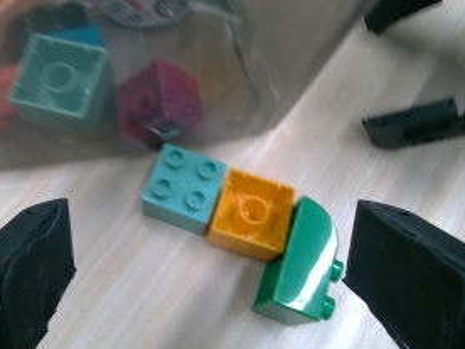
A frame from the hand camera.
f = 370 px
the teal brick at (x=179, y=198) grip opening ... 1.2 in.
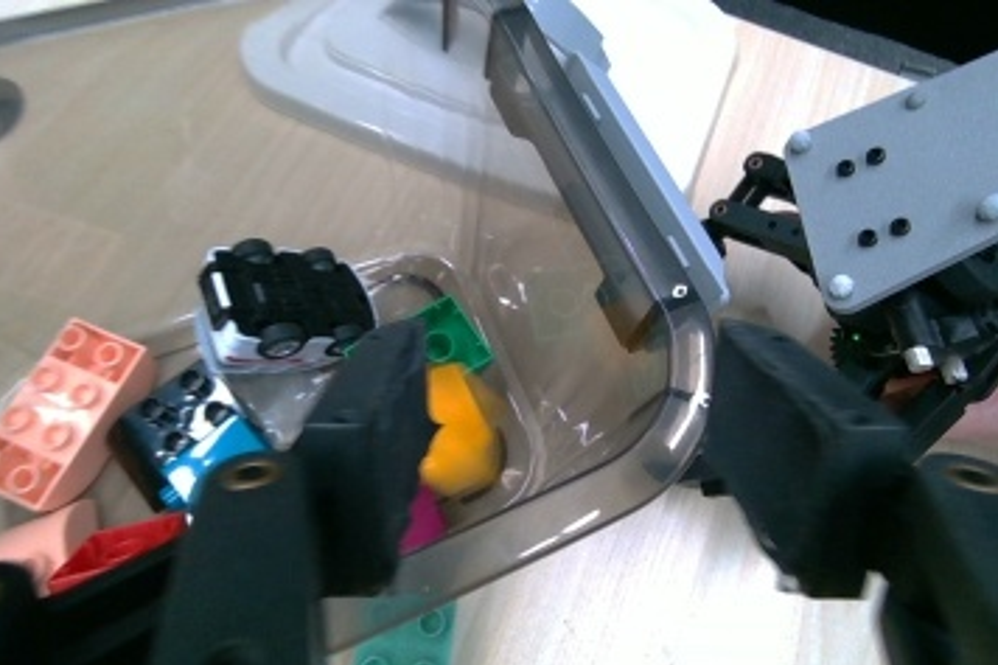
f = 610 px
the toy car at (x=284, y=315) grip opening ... 2.4 in.
